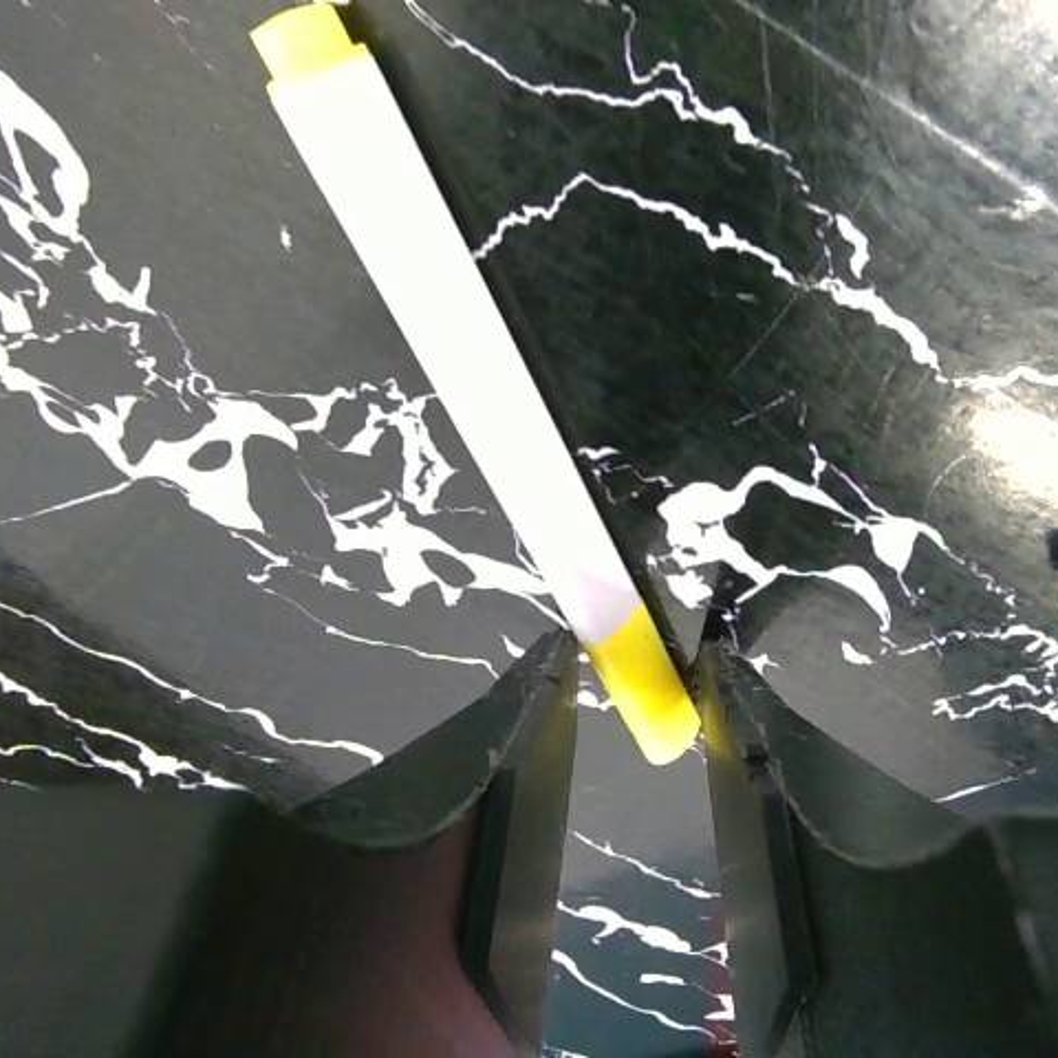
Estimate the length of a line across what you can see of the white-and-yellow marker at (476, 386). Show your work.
Physical span ≈ 1.3 cm
Edges: (444, 403), (523, 363)
Span in the image = sqrt((523 - 444)^2 + (403 - 363)^2) = 89 px
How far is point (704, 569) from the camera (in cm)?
14.1
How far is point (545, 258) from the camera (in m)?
0.114
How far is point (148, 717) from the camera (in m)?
0.187
